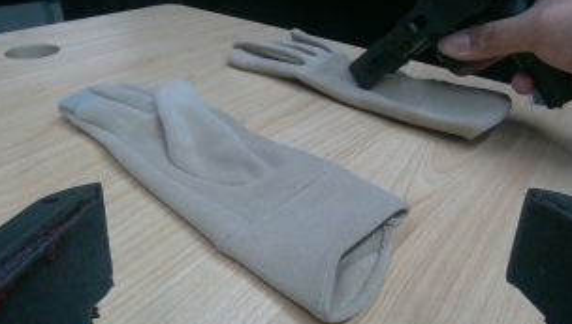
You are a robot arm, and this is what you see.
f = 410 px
Input: Looking at this photo, what's the depth of the surface at (507, 0)?
Output: Approx. 26.6 cm
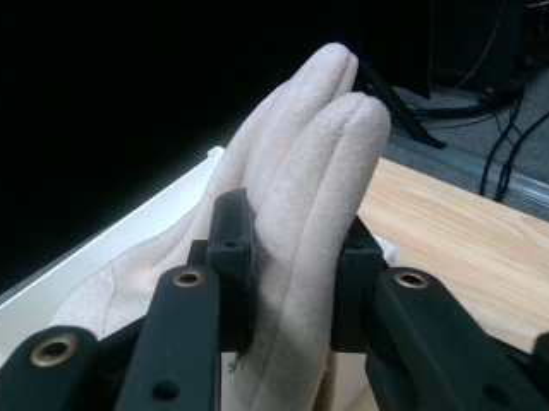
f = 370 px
Input: Looking at this photo, what's the depth of the surface at (143, 216)?
Output: Approx. 35.1 cm
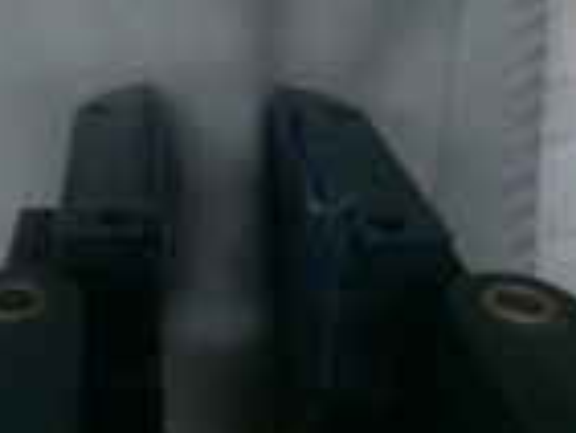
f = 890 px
Input: Looking at this photo, what's the depth of the surface at (492, 120)?
Output: Approx. 11.8 cm
